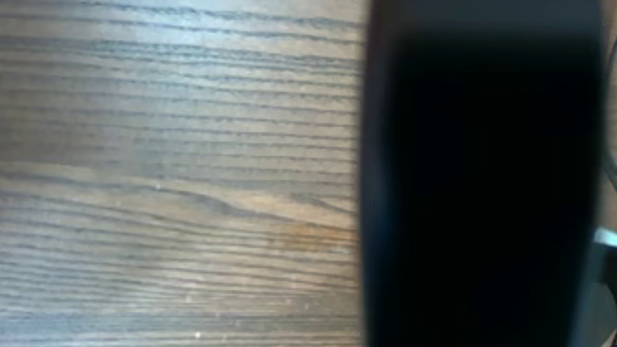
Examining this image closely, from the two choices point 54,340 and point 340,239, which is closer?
point 54,340

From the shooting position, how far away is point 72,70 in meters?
0.292

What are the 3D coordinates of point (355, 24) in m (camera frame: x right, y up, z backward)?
(0.028, 0.085, -0.340)

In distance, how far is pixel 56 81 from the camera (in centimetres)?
29.0

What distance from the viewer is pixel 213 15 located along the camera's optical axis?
310 mm

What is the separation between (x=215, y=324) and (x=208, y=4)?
0.172 metres

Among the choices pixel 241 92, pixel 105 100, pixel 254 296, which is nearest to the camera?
pixel 105 100

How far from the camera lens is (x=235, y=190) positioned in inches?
13.14

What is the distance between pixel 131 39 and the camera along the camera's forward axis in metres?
0.298

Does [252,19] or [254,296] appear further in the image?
[254,296]

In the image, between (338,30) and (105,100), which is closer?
(105,100)

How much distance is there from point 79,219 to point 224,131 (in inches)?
3.15

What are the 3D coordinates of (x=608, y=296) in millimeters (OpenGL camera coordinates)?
(165, -68, -306)

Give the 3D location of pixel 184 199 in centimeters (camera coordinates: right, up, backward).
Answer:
(-6.2, -1.3, -32.4)

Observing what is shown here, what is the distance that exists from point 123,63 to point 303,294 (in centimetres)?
16.4

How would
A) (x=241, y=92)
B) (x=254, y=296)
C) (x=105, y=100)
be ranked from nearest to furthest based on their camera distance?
1. (x=105, y=100)
2. (x=241, y=92)
3. (x=254, y=296)

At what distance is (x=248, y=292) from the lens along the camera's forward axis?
1.149ft

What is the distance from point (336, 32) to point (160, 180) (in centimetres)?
12.3

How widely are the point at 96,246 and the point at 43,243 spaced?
0.023 metres

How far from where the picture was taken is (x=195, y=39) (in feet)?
1.012

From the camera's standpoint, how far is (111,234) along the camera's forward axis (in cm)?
31.4

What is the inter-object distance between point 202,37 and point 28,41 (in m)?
0.074

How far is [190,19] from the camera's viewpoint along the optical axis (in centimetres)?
30.6
